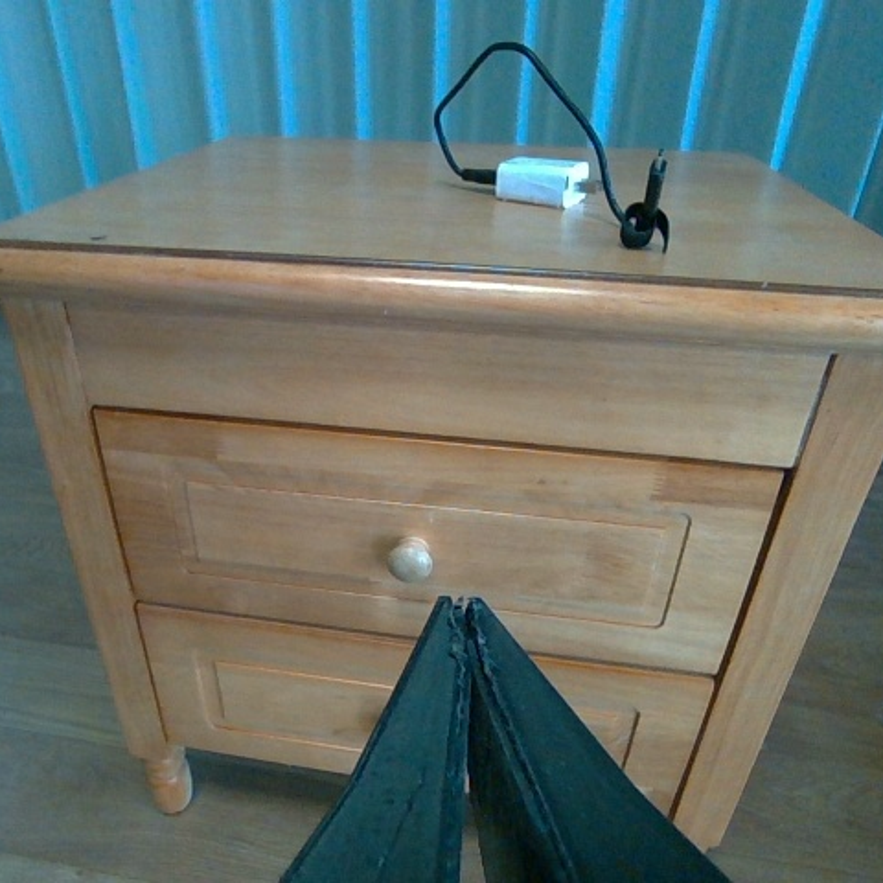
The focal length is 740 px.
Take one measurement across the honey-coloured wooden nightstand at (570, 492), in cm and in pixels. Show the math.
Real size ≈ 44.5 cm
Edge pixels: (46, 458), (857, 511)
Size in the image = √((857 - 46)² + (511 - 458)²) = 813 px
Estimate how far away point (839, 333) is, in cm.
30.6
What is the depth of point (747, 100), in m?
1.229
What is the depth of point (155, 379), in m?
0.395
